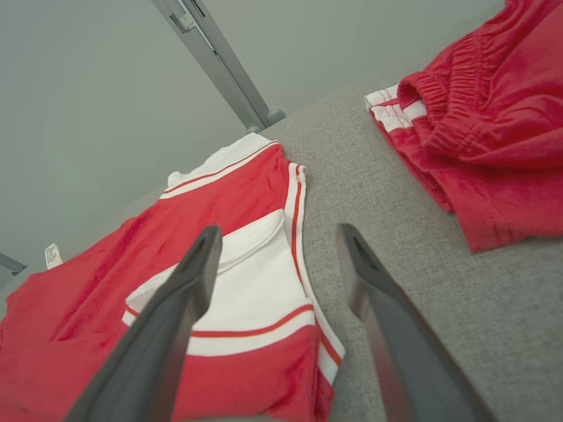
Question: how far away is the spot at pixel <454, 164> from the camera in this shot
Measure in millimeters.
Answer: 152 mm

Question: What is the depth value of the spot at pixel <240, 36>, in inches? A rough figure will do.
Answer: 21 in

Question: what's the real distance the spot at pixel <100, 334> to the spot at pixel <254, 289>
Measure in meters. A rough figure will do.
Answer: 0.13 m

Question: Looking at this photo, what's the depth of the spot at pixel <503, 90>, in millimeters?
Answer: 166 mm

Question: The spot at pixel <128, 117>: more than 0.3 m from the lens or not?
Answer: yes

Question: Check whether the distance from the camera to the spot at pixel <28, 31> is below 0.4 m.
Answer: no

